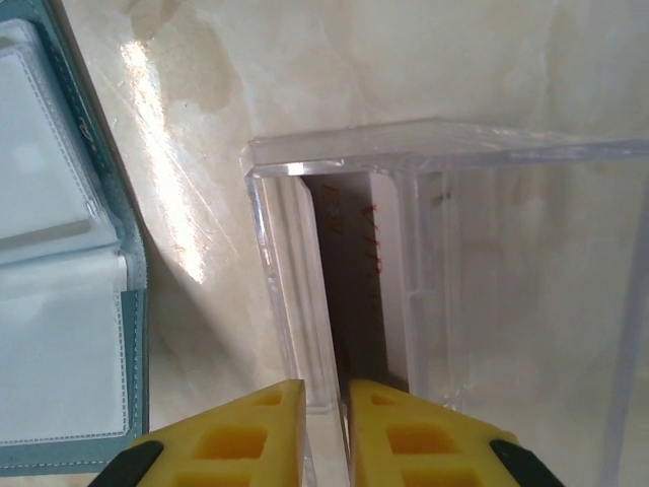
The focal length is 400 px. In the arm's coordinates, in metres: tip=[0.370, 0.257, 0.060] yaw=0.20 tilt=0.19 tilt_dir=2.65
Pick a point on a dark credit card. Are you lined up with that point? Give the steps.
Dark credit card: pixel (350, 275)
Where the gripper would land: (346, 303)
Gap right in the picture ≈ 0.003 m
Gap up in the picture ≈ 0.022 m
Picture right, in the arm's axes = (cos(yaw), sin(yaw)) = (cos(0.20), sin(0.20)) = (0.980, 0.199)
Picture up, in the arm's axes = (-sin(yaw), cos(yaw)) = (-0.199, 0.980)
Move = gap right × picture right + gap up × picture up = 0.003 × (0.980, 0.199) + 0.022 × (-0.199, 0.980) = (-0.001, 0.022) m
Target = tip + move = (0.370, 0.257) + (-0.001, 0.022) = (0.369, 0.279) m
Distance to move = √((-0.001)² + 0.022²) = 0.022 m
Lined up (within 0.02 m)? 0.022 ≥ 0.02, so no
